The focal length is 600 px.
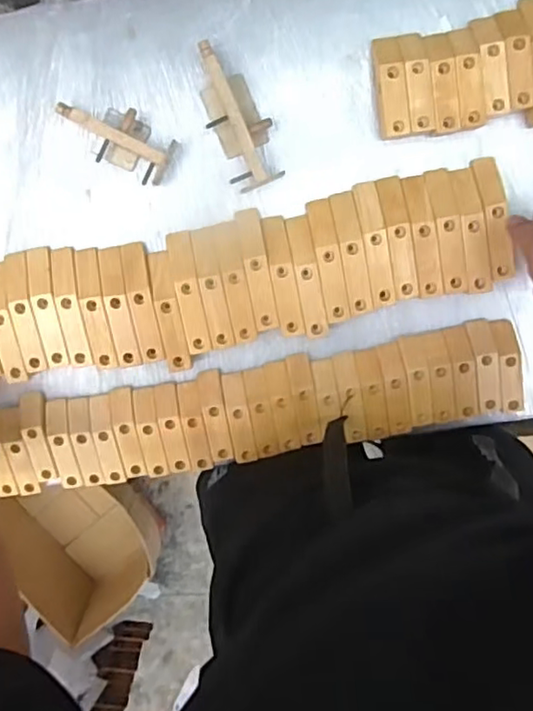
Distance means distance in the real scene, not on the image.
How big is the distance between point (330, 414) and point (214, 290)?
7.38 inches

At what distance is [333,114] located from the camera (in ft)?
2.009

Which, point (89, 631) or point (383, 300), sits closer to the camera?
point (383, 300)

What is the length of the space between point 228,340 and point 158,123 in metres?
0.237

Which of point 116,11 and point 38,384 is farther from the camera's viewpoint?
point 38,384

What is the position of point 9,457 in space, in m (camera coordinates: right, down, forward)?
(-0.291, 0.115, 0.676)

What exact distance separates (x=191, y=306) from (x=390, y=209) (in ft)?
0.759

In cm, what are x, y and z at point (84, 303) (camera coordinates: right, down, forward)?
(-19.1, -5.5, 62.0)

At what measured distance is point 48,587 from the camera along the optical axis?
4.526 ft

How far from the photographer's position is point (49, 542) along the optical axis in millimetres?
1427

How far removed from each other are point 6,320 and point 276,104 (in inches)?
14.28

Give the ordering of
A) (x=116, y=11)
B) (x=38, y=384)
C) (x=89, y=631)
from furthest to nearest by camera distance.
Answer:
(x=89, y=631) > (x=38, y=384) > (x=116, y=11)

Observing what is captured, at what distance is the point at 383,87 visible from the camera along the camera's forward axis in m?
0.588

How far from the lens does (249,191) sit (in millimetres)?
616

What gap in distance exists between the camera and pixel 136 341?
634 millimetres

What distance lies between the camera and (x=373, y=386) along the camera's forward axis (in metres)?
0.663

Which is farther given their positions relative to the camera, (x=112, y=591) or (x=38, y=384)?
(x=112, y=591)

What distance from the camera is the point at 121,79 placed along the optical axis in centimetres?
59.7

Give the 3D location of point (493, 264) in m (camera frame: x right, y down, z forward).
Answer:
(0.238, -0.096, 0.633)

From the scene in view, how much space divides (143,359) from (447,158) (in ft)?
1.268

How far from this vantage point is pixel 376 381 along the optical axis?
66.3 centimetres

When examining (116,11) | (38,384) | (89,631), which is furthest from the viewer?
(89,631)

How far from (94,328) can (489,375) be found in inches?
16.99
